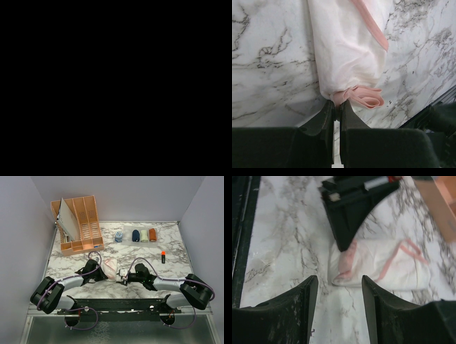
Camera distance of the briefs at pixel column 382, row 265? Around 0.247 m.
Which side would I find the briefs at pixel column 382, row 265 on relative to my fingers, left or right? Right.
